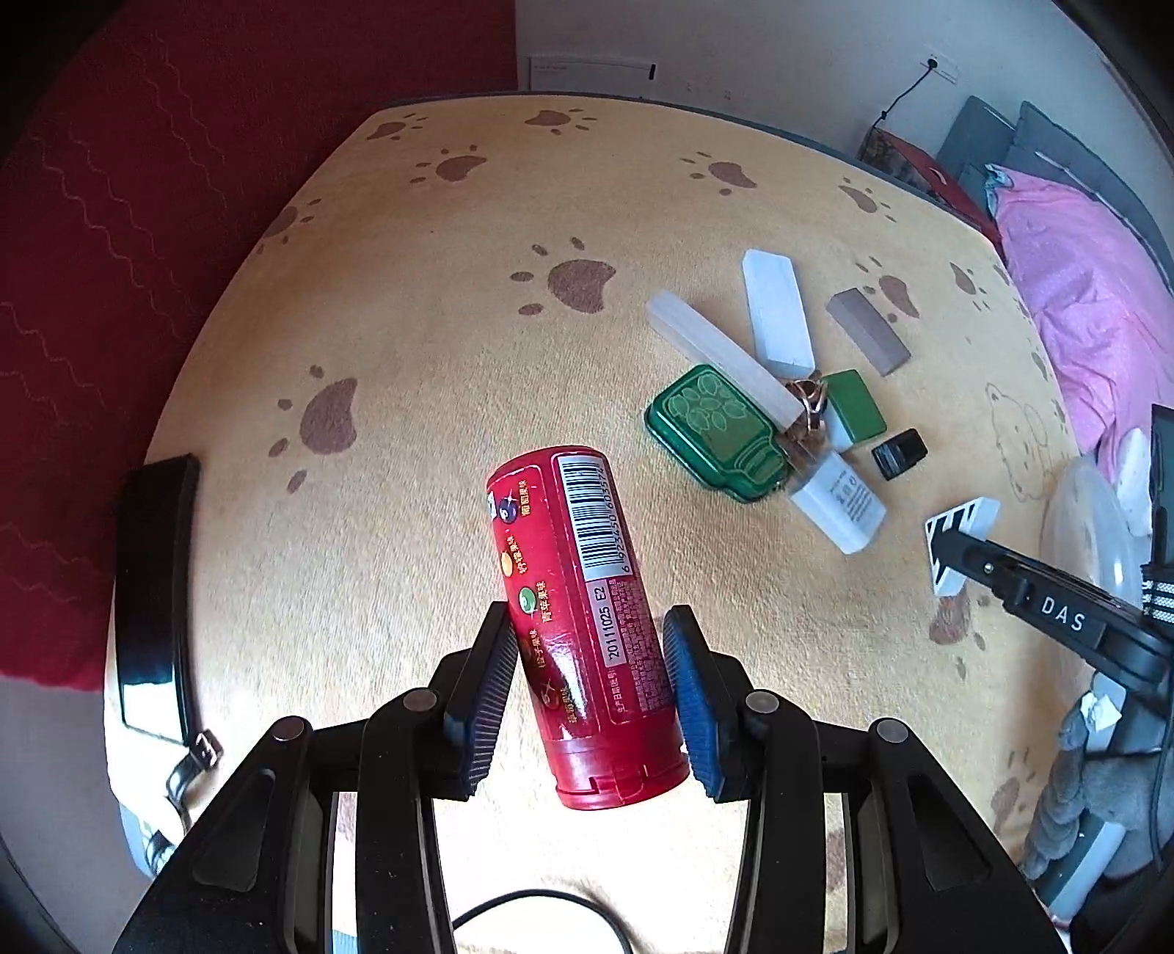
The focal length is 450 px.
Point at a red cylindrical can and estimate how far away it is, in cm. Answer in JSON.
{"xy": [593, 660], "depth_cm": 9.8}
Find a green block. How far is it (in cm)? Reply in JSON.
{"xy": [850, 395], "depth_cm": 20.6}
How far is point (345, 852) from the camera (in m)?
0.14
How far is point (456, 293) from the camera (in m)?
0.23
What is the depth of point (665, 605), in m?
0.19
